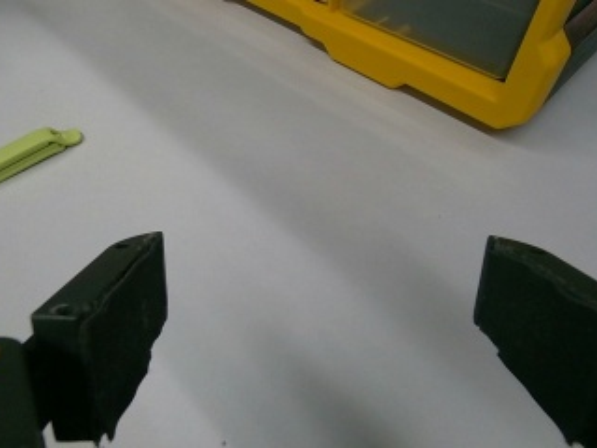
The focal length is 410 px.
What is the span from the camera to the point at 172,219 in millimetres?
202

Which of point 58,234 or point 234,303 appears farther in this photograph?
point 58,234

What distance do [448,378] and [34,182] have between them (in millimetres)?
231

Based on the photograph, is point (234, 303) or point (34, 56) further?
point (34, 56)

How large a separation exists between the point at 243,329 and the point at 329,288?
4.1cm

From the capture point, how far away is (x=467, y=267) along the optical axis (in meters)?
0.180

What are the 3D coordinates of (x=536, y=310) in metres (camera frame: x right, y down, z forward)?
(0.047, 0.017, 0.081)

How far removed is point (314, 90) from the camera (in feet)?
0.835

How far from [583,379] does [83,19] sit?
393mm

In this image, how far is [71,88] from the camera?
0.271 m

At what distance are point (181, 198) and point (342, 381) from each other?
0.394ft

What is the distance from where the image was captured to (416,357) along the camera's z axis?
15.8 centimetres

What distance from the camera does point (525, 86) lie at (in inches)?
7.66

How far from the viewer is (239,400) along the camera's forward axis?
152 millimetres

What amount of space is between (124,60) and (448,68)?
0.721ft

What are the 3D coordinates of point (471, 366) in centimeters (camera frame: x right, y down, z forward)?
(6.5, 5.4, 15.5)

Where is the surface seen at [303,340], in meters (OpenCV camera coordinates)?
(0.002, 0.047, 0.164)

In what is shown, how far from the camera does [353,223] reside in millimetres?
196

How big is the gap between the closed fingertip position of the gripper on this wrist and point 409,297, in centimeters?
7.8

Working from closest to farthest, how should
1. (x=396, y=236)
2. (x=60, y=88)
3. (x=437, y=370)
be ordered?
(x=437, y=370), (x=396, y=236), (x=60, y=88)

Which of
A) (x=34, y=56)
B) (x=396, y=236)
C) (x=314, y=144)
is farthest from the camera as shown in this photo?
(x=34, y=56)

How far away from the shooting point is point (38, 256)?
19.3 centimetres

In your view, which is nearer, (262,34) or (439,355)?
(439,355)

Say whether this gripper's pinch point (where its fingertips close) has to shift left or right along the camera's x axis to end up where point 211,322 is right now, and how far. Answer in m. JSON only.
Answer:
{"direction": "left", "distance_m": 0.041}

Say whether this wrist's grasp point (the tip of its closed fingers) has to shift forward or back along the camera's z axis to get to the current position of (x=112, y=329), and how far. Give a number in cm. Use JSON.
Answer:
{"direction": "back", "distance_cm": 4.5}

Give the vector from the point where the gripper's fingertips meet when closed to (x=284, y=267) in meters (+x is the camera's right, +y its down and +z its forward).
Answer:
(-0.010, 0.013, 0.071)
